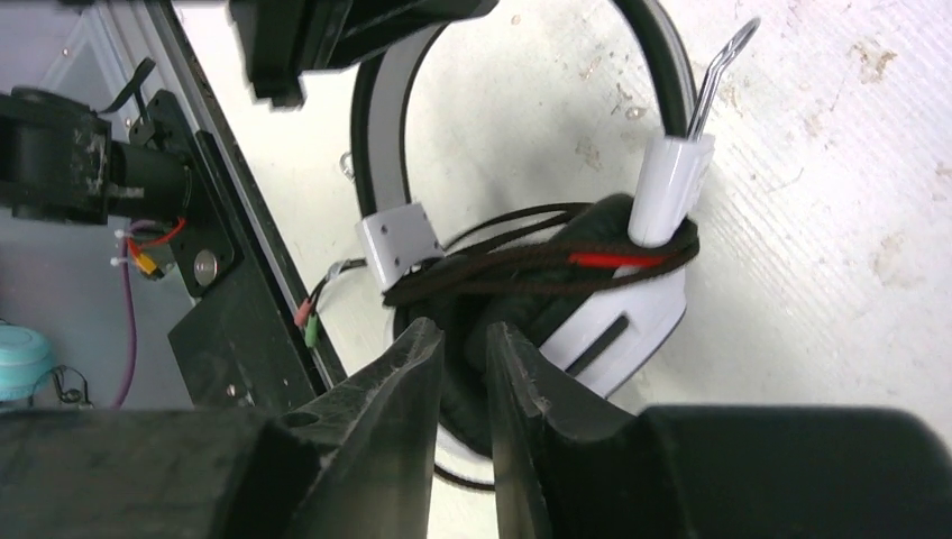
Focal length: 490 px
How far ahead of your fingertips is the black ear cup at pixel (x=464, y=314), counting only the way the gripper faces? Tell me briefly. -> Something like 3.1cm.
